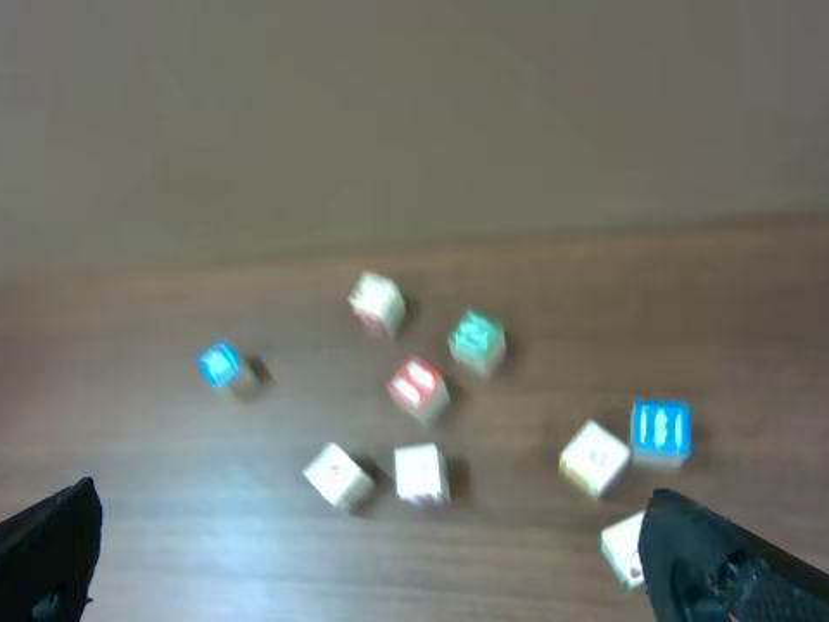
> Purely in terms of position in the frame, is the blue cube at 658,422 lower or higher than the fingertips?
Higher
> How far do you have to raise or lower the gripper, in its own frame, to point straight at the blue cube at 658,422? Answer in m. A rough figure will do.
Down: 0.13 metres
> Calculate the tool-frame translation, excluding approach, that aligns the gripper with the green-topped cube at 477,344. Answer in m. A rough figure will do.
Right: 0.08 metres, down: 0.12 metres
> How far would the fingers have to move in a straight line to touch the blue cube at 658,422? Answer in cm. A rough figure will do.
About 31 centimetres
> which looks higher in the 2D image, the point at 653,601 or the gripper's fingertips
The gripper's fingertips
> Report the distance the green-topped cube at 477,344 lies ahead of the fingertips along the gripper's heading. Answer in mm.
About 289 millimetres
